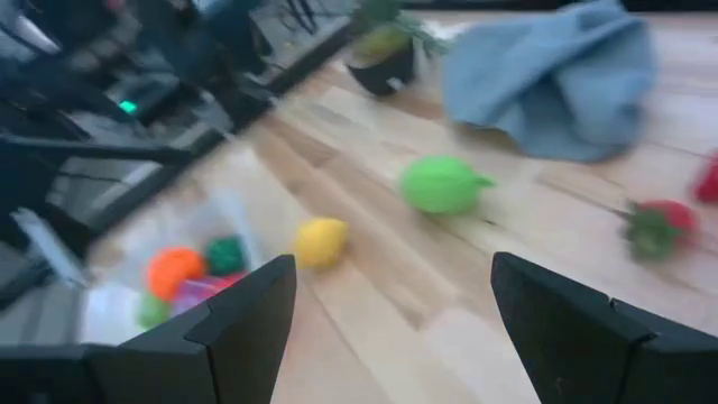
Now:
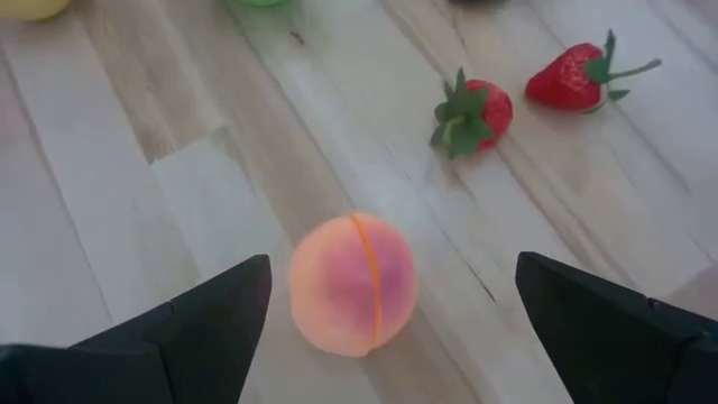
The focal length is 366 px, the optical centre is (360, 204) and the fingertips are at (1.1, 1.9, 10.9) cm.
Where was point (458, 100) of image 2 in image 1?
[640, 219]
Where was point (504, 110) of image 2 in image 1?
[685, 213]
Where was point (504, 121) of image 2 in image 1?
[690, 221]
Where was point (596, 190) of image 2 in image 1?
out of view
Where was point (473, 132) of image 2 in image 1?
[669, 236]
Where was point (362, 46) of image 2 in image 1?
[538, 212]
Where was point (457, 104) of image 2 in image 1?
[641, 222]
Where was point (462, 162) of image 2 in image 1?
[671, 264]
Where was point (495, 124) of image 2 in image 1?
[684, 225]
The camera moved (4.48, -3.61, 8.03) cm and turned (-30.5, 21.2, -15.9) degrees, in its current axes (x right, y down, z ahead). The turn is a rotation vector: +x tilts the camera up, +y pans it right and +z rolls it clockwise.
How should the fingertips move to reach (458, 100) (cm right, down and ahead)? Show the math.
Same point in image 1: (640, 219)
Lens distortion: small, but the parallax is too slight for a reliable depth
Depth by eye ≈ 16.8 cm
Right of the camera = (x - centre x) × depth / focal length = (458 - 360) × 16.8 / 366 = 4.5 cm
Down from the camera = (y - centre y) × depth / focal length = (100 - 204) × 16.8 / 366 = -4.8 cm
Offset = (right, down, depth) - fingertips = (4.5, -4.8, 16.8) - (1.1, 1.9, 10.9) = (3.4, -6.7, 5.9) cm
Is that point where the fingertips would close? no
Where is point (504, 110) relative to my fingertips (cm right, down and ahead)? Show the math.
Same point in image 1: (685, 213)
Lens distortion: small
Without the rotation = (685, 213) rotated by (30.5, -21.2, 15.9) degrees = (522, 87)
Disparity in y = 87 - 110 = -23 px
Pixels from centre = 87 - 204 = -117 px
Depth = (focal length × move down - pixels from centre × move ahead) / disparity = (366 × (-3.61) - (-117) × 8.03) / (-23) = (-1321.26 - (-939.51)) / (-23) = -381.75 / (-23) = 16.6 cm
Right of the camera = (x - centre x) × depth / focal length = (504 - 360) × 16.6 / 366 = 6.5 cm
Down from the camera = (y - centre y) × depth / focal length = (110 - 204) × 16.6 / 366 = -4.3 cm
Offset = (right, down, depth) - fingertips = (6.5, -4.3, 16.6) - (1.1, 1.9, 10.9) = (5.4, -6.2, 5.7) cm
Is that point where the fingertips would close? no
